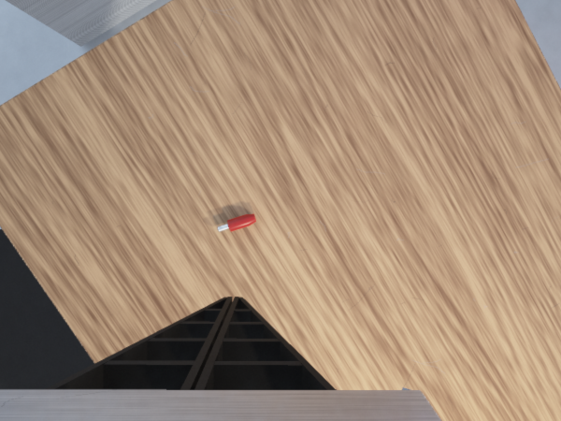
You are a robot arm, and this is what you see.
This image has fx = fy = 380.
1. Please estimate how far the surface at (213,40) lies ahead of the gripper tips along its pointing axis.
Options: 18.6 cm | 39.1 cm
18.6 cm
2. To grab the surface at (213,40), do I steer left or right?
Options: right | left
left
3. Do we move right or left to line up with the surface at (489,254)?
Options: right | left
right
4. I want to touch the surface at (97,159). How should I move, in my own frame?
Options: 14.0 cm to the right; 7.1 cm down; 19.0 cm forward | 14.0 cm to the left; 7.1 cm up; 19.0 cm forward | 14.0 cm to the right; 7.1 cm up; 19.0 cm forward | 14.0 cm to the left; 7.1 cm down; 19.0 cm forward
14.0 cm to the left; 7.1 cm up; 19.0 cm forward
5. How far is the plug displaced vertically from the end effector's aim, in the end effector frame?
1.4 cm up.
